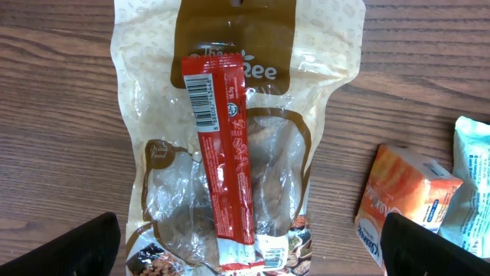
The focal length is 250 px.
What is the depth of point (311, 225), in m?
0.210
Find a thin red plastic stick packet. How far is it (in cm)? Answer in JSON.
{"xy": [211, 73], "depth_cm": 13.3}
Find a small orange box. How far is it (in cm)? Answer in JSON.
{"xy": [412, 187], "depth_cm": 14.2}
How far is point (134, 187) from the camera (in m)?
0.177
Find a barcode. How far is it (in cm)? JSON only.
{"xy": [200, 87], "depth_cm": 13.5}
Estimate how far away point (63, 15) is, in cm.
16.0
